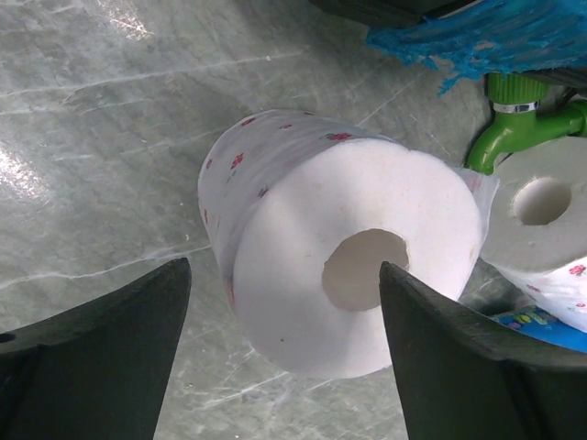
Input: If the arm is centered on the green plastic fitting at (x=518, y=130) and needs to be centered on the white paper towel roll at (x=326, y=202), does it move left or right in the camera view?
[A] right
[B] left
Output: [B]
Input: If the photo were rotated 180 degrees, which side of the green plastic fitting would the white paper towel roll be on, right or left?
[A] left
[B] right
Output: [B]
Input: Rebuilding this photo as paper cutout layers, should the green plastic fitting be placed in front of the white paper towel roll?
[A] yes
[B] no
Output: [B]
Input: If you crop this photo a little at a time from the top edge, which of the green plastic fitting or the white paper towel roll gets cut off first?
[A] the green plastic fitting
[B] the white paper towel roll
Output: [A]
